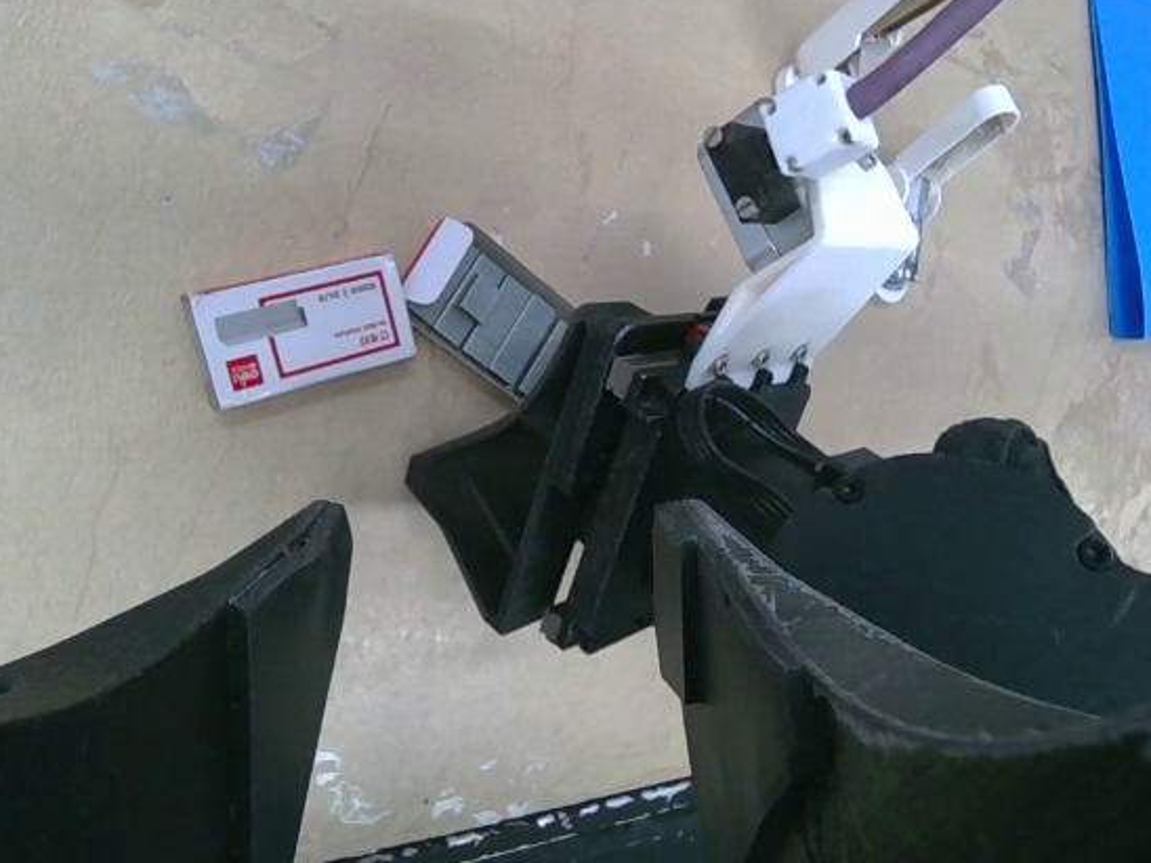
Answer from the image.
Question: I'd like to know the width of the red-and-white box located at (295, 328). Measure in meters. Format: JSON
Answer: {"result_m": 0.037}

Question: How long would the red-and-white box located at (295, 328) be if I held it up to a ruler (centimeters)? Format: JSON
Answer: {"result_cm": 6.7}

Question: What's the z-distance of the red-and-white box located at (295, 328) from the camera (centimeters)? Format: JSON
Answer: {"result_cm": 29.2}

